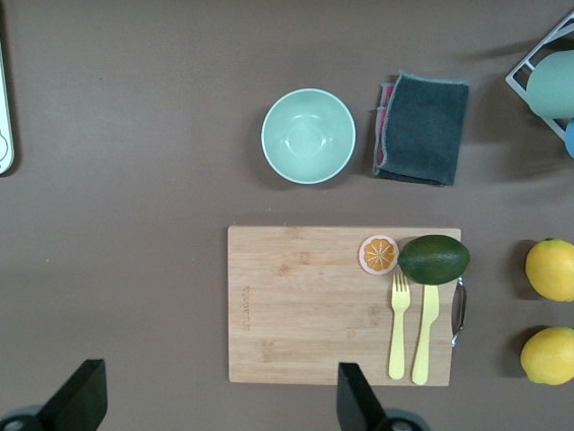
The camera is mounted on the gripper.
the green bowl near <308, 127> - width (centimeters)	11.9
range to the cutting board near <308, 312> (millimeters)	574
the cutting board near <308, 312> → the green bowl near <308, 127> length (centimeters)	26.3
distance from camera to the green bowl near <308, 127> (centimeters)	53.7
